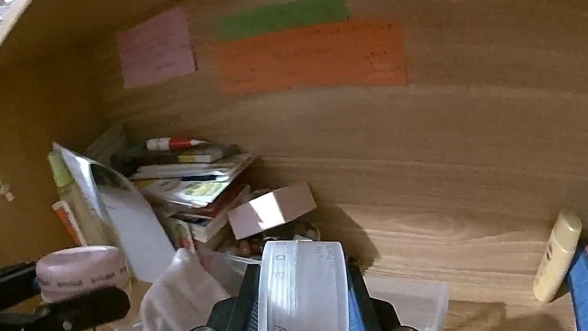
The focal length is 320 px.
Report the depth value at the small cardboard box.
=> 12.0 inches
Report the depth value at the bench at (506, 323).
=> 9.8 inches
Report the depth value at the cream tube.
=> 8.7 inches
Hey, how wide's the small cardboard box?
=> 1.3 inches
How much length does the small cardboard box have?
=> 3.7 inches
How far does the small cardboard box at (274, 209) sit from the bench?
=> 10.3 inches
